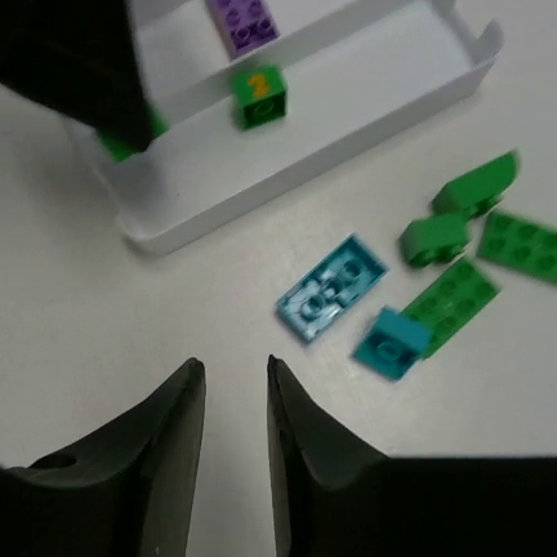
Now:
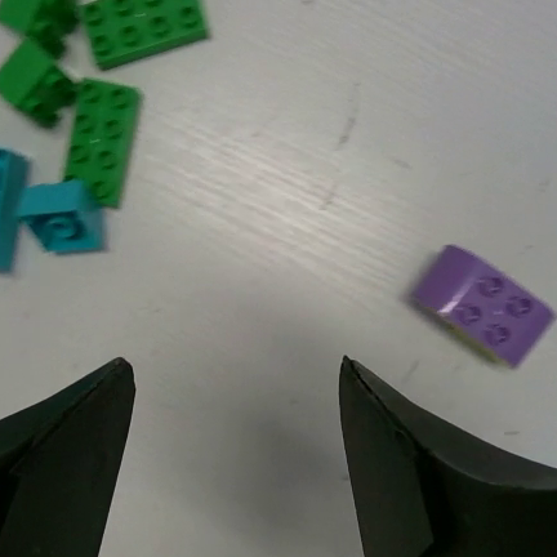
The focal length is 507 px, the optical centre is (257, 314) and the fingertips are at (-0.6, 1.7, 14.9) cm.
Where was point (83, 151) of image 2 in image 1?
[433, 305]
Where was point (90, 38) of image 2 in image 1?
[487, 233]
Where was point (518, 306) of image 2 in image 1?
out of view
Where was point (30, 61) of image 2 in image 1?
[454, 229]
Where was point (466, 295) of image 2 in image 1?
out of view
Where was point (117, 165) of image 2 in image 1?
[451, 331]
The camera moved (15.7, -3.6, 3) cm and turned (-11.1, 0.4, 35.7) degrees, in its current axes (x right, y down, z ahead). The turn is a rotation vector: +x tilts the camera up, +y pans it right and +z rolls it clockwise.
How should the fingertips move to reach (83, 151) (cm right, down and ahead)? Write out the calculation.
Same point in image 1: (433, 305)
Lens distortion: small
With the camera's turn undone = (433, 305) rotated by (11.1, -0.4, -35.7) degrees = (366, 106)
Shift in x = 366 − 83 = 283 px
Pixels from centre = 366 − 257 = 109 px
Depth = (focal length × move right − pixels from centre × move ahead) / shift = (507 × 15.7 − 109 × 3) / 283 = (7959.9 − 327) / 283 = 7632.9 / 283 = 27.0 cm
Right of the camera = (x − centre x) × depth / focal length = (83 − 257) × 27.0 / 507 = -9.3 cm
Down from the camera = (y − centre y) × depth / focal length = (151 − 314) × 27.0 / 507 = -8.7 cm
From the fingertips = (right, down, depth) − fingertips = (-9.3, -8.7, 27.0) − (-0.6, 1.7, 14.9) = (-8.7, -10.4, 12.1) cm
Between the fingers? no
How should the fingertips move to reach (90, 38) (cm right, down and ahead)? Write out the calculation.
Same point in image 1: (487, 233)
Lens distortion: small
With the camera's turn undone = (487, 233) rotated by (11.1, -0.4, -35.7) degrees = (372, 4)
Shift in x = 372 − 90 = 282 px
Pixels from centre = 372 − 257 = 115 px
Depth = (focal length × move right − pixels from centre × move ahead) / shift = (507 × 15.7 − 115 × 3) / 282 = (7959.9 − 345) / 282 = 7614.9 / 282 = 27.0 cm
Right of the camera ≈ -9.0 cm
Down from the camera ≈ -14.9 cm
From the fingertips = (right, down, depth) − fingertips = (-9.0, -14.9, 27.0) − (-0.6, 1.7, 14.9) = (-8.4, -16.6, 12.1) cm
Between the fingers? no
